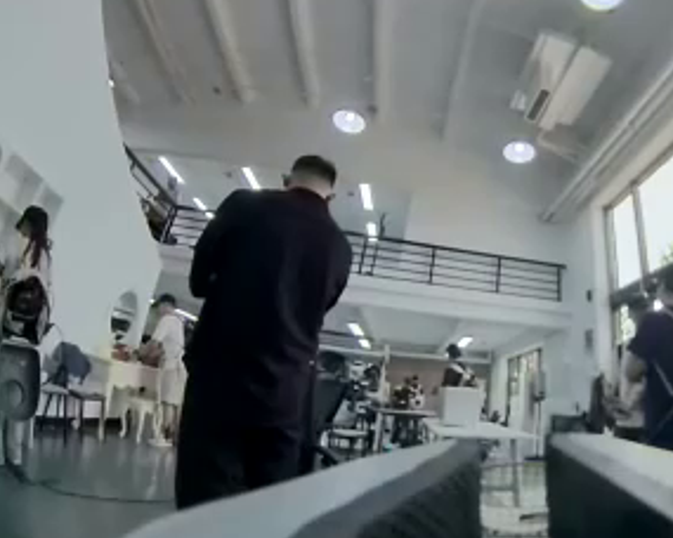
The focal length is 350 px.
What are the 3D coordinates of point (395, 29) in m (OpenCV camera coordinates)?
(0.627, -3.726, 5.012)

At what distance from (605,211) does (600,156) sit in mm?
1266

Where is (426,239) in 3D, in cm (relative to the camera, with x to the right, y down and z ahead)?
(156.7, -53.7, 632.7)

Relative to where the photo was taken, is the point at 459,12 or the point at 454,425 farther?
the point at 459,12

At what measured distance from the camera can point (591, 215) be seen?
4.966 meters

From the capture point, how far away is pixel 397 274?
631.6 cm

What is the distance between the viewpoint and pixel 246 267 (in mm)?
1146

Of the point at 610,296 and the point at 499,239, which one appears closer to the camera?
the point at 610,296

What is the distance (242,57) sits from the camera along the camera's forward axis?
21.477 feet

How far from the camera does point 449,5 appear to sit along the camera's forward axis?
14.110 feet

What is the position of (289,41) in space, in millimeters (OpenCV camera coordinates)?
(-1077, -3840, 5925)

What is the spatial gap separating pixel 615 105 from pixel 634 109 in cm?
133.4

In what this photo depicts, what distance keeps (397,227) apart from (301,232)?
596.1cm

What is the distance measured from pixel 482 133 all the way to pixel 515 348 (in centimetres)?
443.6

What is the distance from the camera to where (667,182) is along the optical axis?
10.888 ft

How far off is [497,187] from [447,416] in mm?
5443

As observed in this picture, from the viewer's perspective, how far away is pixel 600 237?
4.773 metres

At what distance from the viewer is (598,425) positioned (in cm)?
357.3

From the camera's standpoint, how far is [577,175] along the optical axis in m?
4.758

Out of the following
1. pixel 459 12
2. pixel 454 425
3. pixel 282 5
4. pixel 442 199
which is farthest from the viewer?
pixel 442 199

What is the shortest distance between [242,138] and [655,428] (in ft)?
25.828

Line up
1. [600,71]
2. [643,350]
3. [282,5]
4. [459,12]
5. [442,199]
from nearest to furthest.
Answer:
[643,350]
[600,71]
[459,12]
[282,5]
[442,199]

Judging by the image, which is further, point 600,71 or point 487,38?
point 487,38
